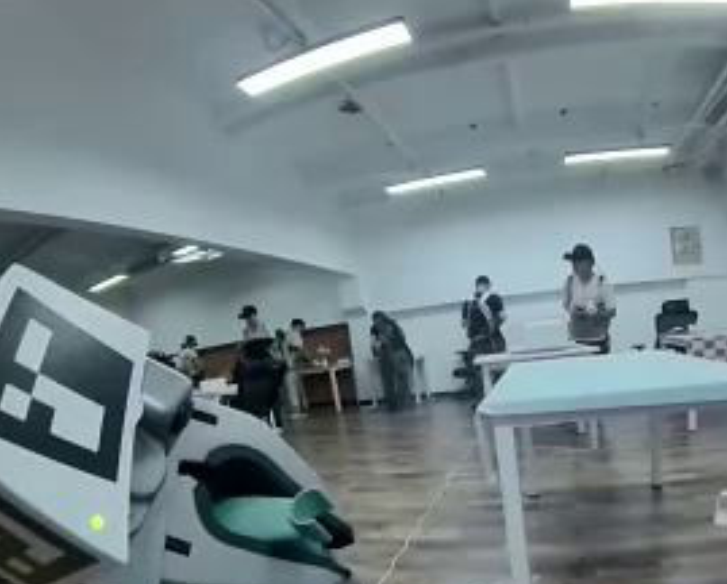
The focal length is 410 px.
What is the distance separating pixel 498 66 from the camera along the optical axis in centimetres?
370.5

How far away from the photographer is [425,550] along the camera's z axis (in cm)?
155.0

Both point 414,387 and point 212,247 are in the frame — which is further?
point 414,387

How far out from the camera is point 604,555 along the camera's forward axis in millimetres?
1146

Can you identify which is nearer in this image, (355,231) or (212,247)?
(212,247)

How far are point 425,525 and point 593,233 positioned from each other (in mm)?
4839

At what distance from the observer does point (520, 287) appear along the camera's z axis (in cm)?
549.8

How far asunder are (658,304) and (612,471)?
386.6cm

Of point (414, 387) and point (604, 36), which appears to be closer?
point (604, 36)

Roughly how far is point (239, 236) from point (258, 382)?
7.064ft

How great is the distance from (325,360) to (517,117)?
14.065 ft

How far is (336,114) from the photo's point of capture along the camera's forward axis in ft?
14.657

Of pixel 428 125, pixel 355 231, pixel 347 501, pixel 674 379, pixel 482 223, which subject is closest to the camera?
pixel 674 379

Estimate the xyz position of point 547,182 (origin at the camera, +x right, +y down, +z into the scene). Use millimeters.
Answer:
(2484, -1649, 5430)

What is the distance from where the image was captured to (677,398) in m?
0.761

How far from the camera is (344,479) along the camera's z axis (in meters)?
2.815

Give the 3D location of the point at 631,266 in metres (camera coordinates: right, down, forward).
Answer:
(3.597, -0.521, 4.874)

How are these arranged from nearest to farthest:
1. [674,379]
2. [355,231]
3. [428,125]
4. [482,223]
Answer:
1. [674,379]
2. [428,125]
3. [482,223]
4. [355,231]

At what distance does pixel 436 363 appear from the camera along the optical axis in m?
6.038

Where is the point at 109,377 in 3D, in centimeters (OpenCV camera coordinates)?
(-9.6, 2.7, 14.8)

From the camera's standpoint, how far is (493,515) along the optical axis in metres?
1.762

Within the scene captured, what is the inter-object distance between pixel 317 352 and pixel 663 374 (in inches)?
226.04

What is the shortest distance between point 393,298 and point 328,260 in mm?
1151
